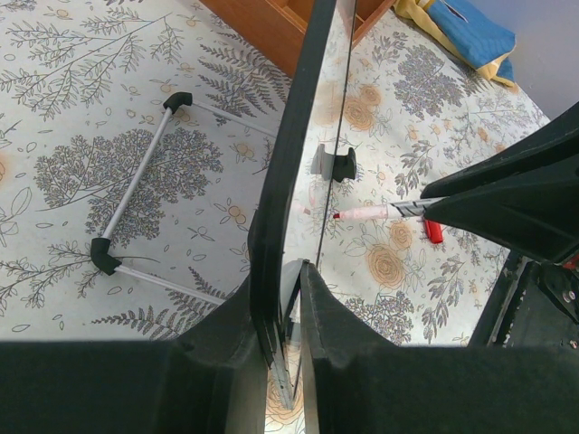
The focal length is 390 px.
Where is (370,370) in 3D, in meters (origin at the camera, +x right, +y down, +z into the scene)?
(0.007, 0.014, 0.034)

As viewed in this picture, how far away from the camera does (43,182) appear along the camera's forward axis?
24.9cm

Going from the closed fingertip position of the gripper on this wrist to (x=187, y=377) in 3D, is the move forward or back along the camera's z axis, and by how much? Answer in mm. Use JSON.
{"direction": "back", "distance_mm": 108}

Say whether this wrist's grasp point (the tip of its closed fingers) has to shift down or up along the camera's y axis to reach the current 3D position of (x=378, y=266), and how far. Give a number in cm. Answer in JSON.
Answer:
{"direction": "down", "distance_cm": 2.3}

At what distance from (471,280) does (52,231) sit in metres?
0.369

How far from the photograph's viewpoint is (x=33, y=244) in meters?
0.232

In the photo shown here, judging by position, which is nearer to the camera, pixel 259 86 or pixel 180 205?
pixel 180 205

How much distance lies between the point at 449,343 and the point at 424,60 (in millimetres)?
376

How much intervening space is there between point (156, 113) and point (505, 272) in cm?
39.0

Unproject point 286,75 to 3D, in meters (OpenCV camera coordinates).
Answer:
(-0.003, -0.143, 0.393)

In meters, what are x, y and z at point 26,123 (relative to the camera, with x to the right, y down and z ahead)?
(-0.176, -0.063, 0.259)

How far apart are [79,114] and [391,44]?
1.296 feet

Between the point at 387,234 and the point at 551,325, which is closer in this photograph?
the point at 387,234

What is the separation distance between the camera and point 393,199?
0.388 meters

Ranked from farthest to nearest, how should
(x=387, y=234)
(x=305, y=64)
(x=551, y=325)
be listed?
(x=551, y=325) > (x=387, y=234) > (x=305, y=64)

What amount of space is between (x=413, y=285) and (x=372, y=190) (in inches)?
3.86

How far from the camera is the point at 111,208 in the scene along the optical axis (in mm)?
261

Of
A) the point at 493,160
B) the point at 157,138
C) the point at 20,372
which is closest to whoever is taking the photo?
the point at 20,372

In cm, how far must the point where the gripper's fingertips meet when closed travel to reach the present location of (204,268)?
13.7

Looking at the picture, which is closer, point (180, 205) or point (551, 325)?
point (180, 205)

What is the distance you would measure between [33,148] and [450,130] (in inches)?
17.36

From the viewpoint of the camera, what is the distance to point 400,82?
0.480 m

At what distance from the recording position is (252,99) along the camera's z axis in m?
0.358

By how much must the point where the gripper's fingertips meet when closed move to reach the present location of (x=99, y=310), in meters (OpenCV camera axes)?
(-0.113, 0.036, 0.084)

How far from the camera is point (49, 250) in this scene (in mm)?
234

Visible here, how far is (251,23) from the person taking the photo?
37.1 centimetres

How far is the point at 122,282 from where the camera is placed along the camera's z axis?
9.65 inches
